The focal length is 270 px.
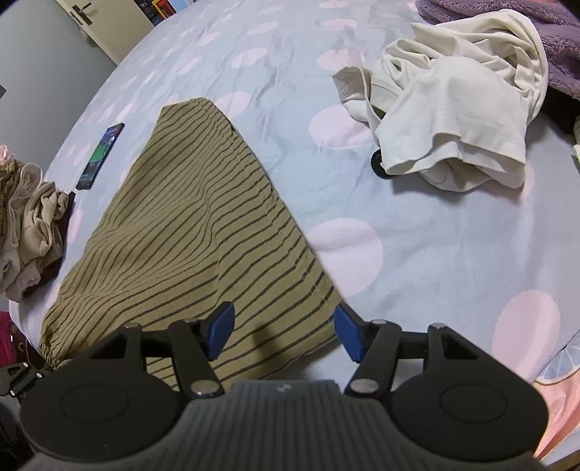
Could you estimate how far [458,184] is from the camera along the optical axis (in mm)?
210

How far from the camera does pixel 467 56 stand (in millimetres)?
161

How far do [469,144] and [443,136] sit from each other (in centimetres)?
2.8

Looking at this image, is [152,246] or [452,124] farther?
[152,246]

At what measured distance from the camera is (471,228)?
199 mm

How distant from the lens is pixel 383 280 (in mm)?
214

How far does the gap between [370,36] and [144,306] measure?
506 mm

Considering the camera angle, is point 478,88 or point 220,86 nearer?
point 478,88

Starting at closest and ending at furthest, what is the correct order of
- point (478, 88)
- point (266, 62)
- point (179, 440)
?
1. point (179, 440)
2. point (478, 88)
3. point (266, 62)

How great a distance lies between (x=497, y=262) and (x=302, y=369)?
19.1 centimetres

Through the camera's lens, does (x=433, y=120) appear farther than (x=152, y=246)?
No

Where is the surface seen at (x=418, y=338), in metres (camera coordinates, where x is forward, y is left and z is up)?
(0.084, -0.046, -0.034)

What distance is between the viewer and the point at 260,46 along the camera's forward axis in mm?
438

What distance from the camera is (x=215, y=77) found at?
1.422 feet

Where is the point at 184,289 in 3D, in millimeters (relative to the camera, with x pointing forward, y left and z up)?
(232, 94, -42)

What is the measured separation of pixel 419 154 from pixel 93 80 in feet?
7.638

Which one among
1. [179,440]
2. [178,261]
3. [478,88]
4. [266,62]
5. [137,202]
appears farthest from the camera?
[266,62]

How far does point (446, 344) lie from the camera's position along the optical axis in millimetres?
78

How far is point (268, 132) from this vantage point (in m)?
0.321

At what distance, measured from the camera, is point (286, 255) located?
21.9 centimetres

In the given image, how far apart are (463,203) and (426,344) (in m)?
0.184

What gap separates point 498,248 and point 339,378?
0.577 feet

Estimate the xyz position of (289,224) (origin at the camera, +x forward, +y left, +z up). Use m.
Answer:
(0.231, -0.001, 0.016)
